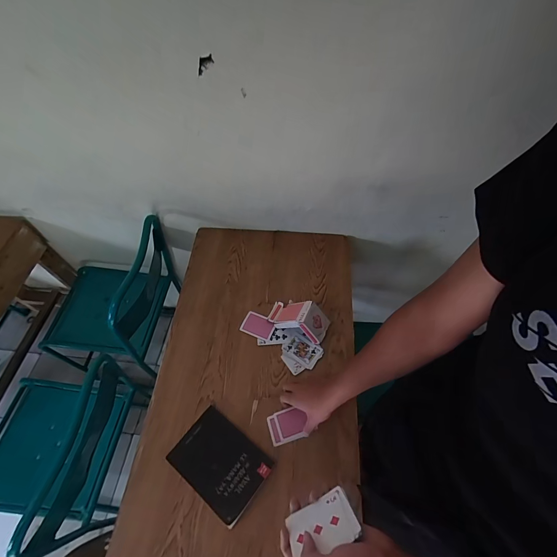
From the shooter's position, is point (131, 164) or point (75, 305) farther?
point (75, 305)

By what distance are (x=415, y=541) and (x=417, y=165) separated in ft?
2.44

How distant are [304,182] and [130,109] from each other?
17.04 inches

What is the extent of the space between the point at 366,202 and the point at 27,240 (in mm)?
1125

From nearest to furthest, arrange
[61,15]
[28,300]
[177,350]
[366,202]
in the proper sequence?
[61,15], [177,350], [366,202], [28,300]

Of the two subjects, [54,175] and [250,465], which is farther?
[54,175]

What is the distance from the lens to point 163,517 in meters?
0.59

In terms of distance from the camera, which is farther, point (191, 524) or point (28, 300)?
point (28, 300)

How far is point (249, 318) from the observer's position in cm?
80.3

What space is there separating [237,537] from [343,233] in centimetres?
78.6

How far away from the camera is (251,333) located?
0.78 m

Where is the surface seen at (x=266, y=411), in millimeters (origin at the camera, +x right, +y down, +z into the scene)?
(-27, 303, 688)

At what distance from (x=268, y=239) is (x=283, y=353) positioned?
366 millimetres

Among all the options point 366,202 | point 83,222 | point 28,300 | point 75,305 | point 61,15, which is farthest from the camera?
point 28,300

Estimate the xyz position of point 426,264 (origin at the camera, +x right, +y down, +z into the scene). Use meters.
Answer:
(0.520, -0.051, 1.052)

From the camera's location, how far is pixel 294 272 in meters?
0.88

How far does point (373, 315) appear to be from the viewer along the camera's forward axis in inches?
54.15

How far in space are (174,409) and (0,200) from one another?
867 millimetres

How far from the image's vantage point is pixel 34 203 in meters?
0.93

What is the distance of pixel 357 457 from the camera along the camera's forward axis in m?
0.64

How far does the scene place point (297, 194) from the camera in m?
0.83

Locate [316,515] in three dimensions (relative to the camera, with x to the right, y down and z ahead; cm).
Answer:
(5.5, 33.5, 42.7)

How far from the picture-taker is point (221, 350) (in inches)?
30.27
